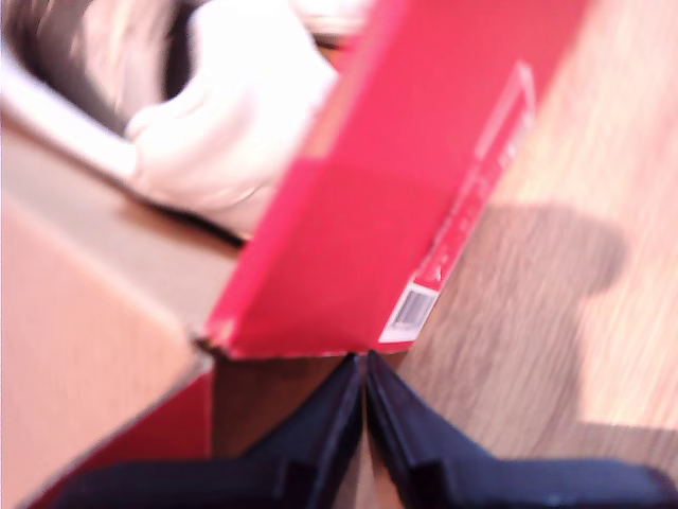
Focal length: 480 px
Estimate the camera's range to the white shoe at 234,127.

11.9 cm

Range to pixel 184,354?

8.2 cm

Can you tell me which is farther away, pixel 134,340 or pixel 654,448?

Pixel 654,448

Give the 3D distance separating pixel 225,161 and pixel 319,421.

7.0 cm

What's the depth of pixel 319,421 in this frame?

9.2 cm

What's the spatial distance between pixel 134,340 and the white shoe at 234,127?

5.8 cm

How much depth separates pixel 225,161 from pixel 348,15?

5.2 cm

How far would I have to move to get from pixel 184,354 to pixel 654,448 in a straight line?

14.0 cm

